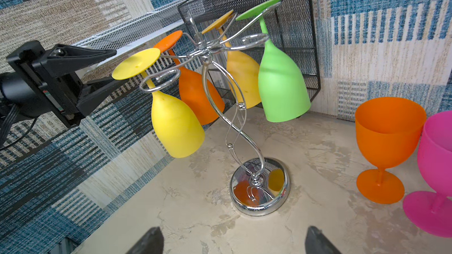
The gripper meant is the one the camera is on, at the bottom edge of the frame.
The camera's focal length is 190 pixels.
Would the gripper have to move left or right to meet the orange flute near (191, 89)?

left

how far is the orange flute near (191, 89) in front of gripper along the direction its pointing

12.4 in

